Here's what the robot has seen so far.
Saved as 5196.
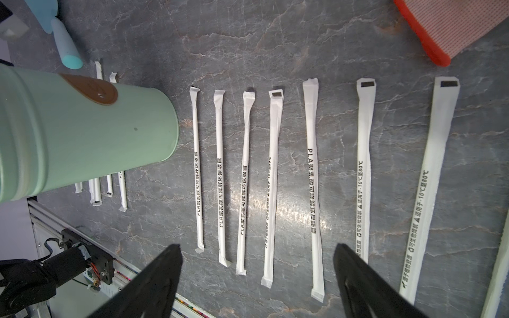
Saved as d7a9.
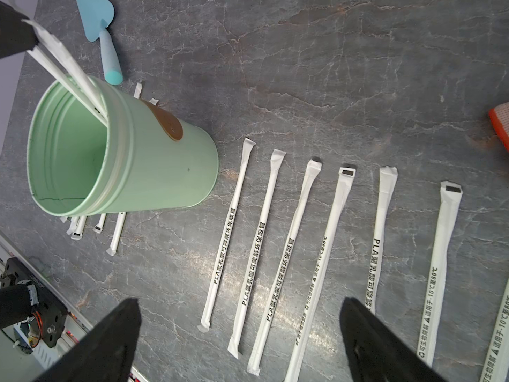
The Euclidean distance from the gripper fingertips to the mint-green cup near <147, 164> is 140 mm.
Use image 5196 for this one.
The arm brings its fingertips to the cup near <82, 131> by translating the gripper 157 mm to the left, 33 mm up and 88 mm forward.
